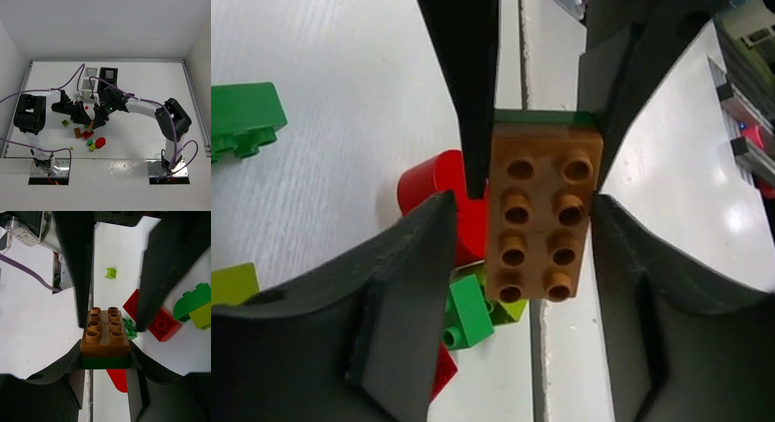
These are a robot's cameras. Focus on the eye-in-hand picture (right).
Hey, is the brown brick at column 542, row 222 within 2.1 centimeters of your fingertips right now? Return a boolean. True
